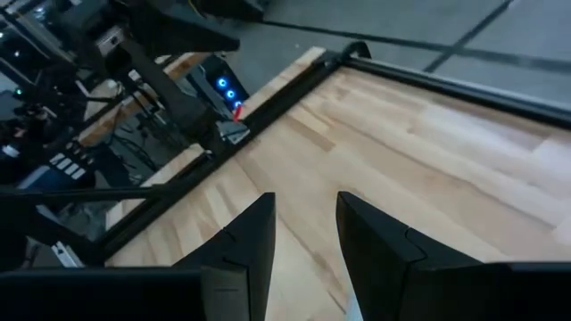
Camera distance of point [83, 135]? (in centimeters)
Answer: Approx. 143.9cm
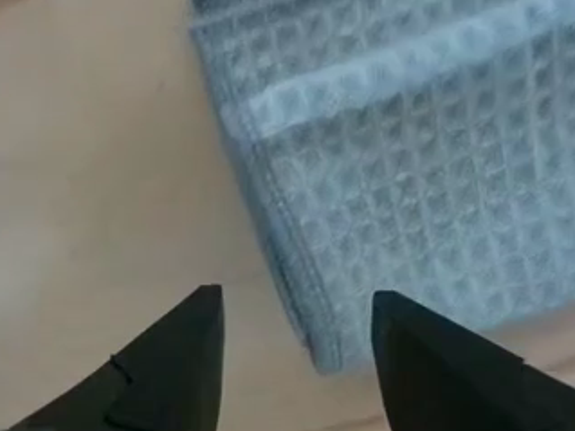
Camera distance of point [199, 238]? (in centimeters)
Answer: Approx. 15.9cm
